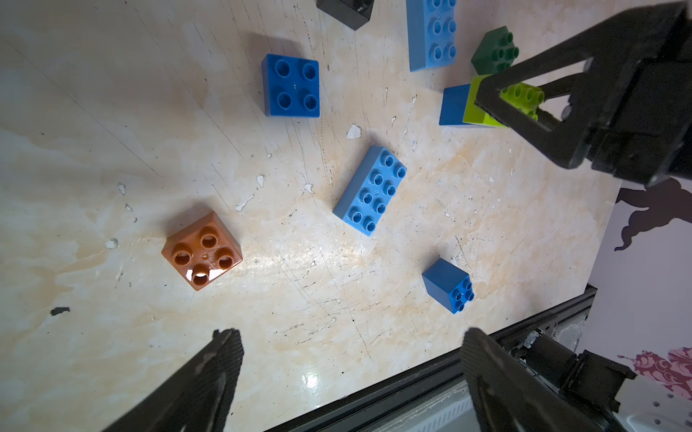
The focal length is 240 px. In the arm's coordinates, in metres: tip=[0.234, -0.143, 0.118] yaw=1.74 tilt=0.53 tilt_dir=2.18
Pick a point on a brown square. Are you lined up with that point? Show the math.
Brown square: at (202, 252)
Spot straight below the gripper: (283, 244)
Error right in the picture ≈ -0.053 m
Error up in the picture ≈ 0.013 m (measured in the arm's xy plane; from this camera angle, the point appears below the landing spot)
Picture right, in the arm's axes = (cos(yaw), sin(yaw)) = (cos(1.74), sin(1.74)) = (-0.168, 0.986)
Picture up, in the arm's axes = (-sin(yaw), cos(yaw)) = (-0.986, -0.168)
Move = error right × picture right + error up × picture up = -0.053 × (-0.168, 0.986) + 0.013 × (-0.986, -0.168) = (-0.004, -0.054) m
Goal = tip + move = (0.234, -0.143) + (-0.004, -0.054) = (0.230, -0.197) m
Length of the move = √((-0.004)² + (-0.054)²) = 0.054 m
Lined up (within 0.02 m)? 0.054 ≥ 0.02, so no
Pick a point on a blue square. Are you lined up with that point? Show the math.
Blue square: at (292, 85)
Spot straight below the gripper: (283, 244)
Error right in the picture ≈ 0.007 m
Error up in the picture ≈ 0.103 m
Picture right, in the arm's axes = (cos(yaw), sin(yaw)) = (cos(1.74), sin(1.74)) = (-0.168, 0.986)
Picture up, in the arm's axes = (-sin(yaw), cos(yaw)) = (-0.986, -0.168)
Move = error right × picture right + error up × picture up = 0.007 × (-0.168, 0.986) + 0.103 × (-0.986, -0.168) = (-0.103, -0.010) m
Goal = tip + move = (0.234, -0.143) + (-0.103, -0.010) = (0.131, -0.153) m
Length of the move = √((-0.103)² + (-0.010)²) = 0.103 m
Lined up (within 0.02 m)? 0.103 ≥ 0.02, so no
